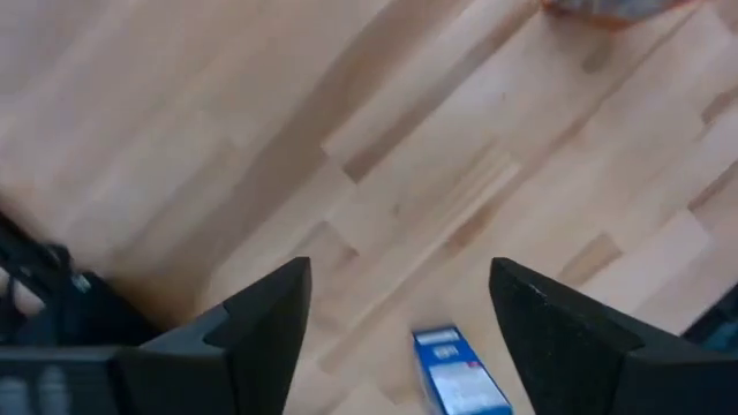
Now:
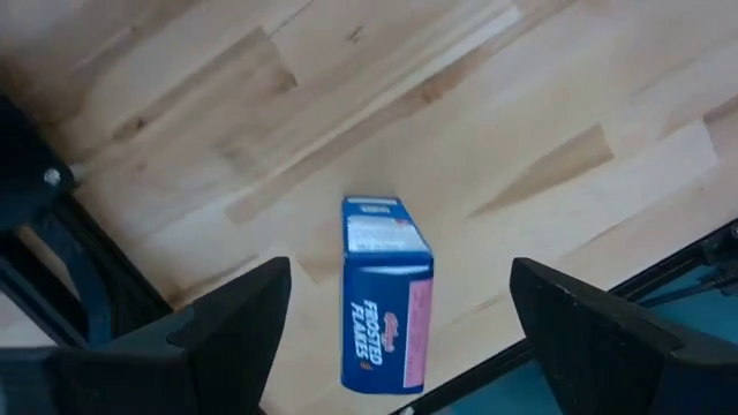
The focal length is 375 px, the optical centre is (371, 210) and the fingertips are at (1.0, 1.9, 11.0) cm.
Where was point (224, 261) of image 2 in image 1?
[321, 402]
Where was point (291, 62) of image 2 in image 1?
[351, 240]
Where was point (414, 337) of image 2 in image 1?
out of view
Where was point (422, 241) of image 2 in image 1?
[498, 390]
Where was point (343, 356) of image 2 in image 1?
out of view
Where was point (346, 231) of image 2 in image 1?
[432, 383]
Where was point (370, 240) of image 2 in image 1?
[459, 400]
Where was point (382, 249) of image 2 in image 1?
[471, 409]
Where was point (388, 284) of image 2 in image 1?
out of view
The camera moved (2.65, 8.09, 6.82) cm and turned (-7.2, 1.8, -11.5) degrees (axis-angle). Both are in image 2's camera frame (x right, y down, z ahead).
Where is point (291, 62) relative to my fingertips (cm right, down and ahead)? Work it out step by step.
Same point in image 1: (351, 240)
Lens distortion: small
With the camera's turn undone = (351, 240) rotated by (7.2, -1.8, 11.5) degrees = (338, 187)
Parallax in y = 187 - 62 = 125 px
Pixels from centre = 187 - 210 = -23 px
Depth = (focal length · move down - pixels from centre · move ahead) / parallax = (375 · 8.09 - (-23) · 6.82) / 125 = (3033.75 - (-156.86)) / 125 = 3190.61 / 125 = 25.5 cm
Right of the camera = (x - centre x) · depth / focal length = (291 - 371) · 25.5 / 375 = -5.4 cm
Down from the camera = (y - centre y) · depth / focal length = (62 - 210) · 25.5 / 375 = -10.1 cm
Offset = (right, down, depth) - fingertips = (-5.4, -10.1, 25.5) - (1.0, 1.9, 11.0) = (-6.4, -12.0, 14.5) cm
Between the fingers? no
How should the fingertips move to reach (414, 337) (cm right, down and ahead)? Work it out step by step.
Same point in image 1: out of view, so can't triangulate
Depth by eye ≈ 17.0 cm
Right of the camera = (x - centre x) · depth / focal length = (414 - 371) · 17.0 / 375 = 1.9 cm
Down from the camera = (y - centre y) · depth / focal length = (337 - 210) · 17.0 / 375 = 5.8 cm
Offset = (right, down, depth) - fingertips = (1.9, 5.8, 17.0) - (1.0, 1.9, 11.0) = (0.9, 3.9, 6.0) cm
Between the fingers? no
